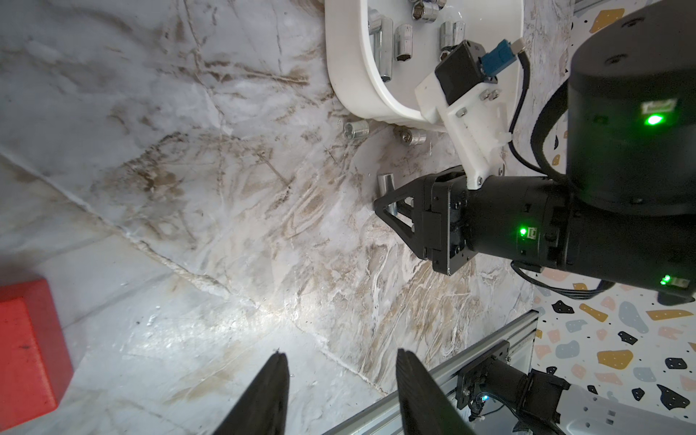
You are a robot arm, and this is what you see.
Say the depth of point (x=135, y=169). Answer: About 14.9 cm
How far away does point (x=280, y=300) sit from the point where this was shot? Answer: About 21.5 cm
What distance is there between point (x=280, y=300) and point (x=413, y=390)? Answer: About 16.1 cm
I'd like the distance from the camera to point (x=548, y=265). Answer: About 14.4 cm
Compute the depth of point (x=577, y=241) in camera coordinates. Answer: About 12.8 cm
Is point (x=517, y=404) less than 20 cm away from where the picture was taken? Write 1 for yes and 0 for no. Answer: 0
